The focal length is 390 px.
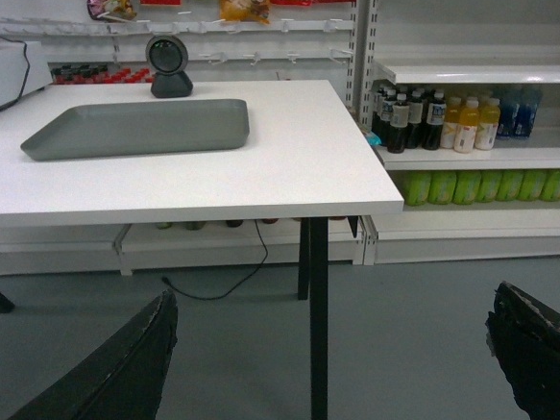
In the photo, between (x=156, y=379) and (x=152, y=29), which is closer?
(x=156, y=379)

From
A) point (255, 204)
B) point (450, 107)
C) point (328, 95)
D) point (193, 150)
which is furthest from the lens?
point (450, 107)

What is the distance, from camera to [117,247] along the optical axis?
4.825ft

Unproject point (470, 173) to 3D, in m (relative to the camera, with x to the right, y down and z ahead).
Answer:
(0.778, -0.150, 1.533)

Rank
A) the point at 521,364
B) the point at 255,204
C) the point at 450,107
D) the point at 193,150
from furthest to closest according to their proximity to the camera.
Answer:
the point at 450,107
the point at 193,150
the point at 255,204
the point at 521,364

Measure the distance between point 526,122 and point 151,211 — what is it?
1.605 meters

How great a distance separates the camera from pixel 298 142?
26.26 inches

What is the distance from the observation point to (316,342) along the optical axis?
2.719ft

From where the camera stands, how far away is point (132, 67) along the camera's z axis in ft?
5.036

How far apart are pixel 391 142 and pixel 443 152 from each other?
20.7 centimetres

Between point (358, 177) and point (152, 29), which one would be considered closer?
point (358, 177)

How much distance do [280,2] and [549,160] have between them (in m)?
1.149

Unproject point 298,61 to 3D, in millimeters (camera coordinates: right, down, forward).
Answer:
(74, -596, 1538)

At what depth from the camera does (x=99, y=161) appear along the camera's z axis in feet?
2.008

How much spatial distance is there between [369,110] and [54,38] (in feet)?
4.140

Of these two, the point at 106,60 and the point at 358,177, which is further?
the point at 106,60

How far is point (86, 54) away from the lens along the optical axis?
1510 mm

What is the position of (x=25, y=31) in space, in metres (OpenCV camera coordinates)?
(-0.926, -0.652, 1.436)

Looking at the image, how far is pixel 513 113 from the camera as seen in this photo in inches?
59.24

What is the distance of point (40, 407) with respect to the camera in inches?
2.58

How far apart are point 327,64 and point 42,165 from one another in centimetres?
121.0

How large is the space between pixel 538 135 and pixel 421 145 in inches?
22.41

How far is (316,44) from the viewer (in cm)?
150.2
